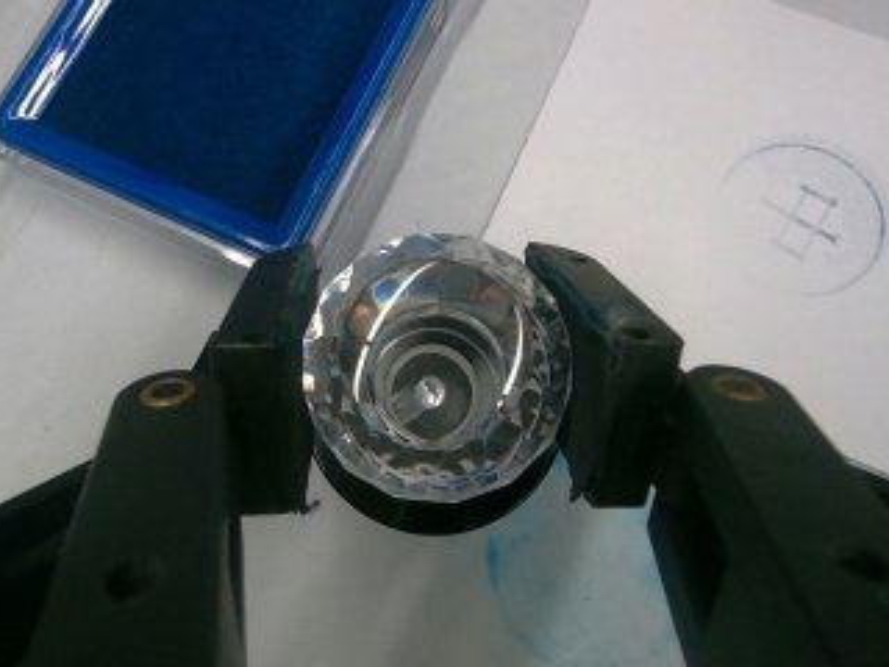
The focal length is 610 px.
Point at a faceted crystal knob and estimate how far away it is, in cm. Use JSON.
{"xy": [434, 340], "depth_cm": 9.2}
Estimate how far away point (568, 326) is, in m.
0.093
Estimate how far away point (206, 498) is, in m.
0.060
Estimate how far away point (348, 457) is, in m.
0.085
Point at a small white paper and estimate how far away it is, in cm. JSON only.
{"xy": [751, 157], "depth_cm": 15.0}
